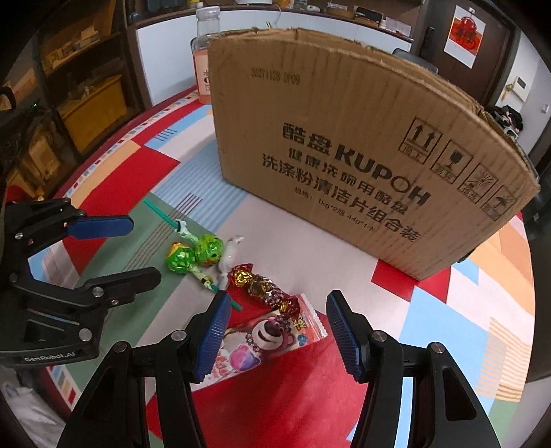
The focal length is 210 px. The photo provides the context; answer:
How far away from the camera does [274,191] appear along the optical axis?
186mm

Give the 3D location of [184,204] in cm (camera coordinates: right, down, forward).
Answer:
(-9.7, -3.4, 20.3)

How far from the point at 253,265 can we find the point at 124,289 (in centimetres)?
10.3

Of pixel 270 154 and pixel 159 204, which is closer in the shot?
pixel 270 154

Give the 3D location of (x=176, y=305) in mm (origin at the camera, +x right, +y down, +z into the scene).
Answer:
(-83, 56, 154)

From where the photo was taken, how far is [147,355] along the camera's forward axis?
0.064m

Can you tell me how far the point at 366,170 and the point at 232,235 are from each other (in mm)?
125

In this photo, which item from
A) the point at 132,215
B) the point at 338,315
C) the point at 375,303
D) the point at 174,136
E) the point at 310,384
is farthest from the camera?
the point at 174,136

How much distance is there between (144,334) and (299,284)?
14.0 centimetres

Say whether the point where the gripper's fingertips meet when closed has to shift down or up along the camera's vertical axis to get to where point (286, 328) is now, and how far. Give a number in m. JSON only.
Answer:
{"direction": "down", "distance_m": 0.028}

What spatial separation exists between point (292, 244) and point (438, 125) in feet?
0.484

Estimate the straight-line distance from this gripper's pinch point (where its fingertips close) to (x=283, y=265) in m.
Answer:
0.050

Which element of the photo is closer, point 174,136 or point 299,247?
point 299,247

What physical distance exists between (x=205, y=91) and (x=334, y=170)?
1.039ft

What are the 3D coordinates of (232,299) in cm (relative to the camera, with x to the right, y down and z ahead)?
(-3.6, 4.8, 15.9)

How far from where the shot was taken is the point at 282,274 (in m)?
0.174

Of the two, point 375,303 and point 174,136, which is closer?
point 375,303

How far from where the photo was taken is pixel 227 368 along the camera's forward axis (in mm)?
125

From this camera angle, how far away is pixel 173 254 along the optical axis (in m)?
0.149

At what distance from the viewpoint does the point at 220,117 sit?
143mm

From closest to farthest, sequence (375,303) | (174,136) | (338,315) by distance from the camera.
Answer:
(338,315) < (375,303) < (174,136)

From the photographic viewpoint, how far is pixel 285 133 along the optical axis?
0.128 m

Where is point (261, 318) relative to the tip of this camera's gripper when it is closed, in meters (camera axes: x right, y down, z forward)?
(-0.014, 0.022, 0.016)

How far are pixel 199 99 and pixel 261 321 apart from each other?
0.384m

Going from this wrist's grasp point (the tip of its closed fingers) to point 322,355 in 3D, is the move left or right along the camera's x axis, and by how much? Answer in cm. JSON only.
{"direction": "right", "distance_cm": 3.2}

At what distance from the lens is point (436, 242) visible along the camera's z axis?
12.3 cm

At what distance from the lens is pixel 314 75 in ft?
0.282
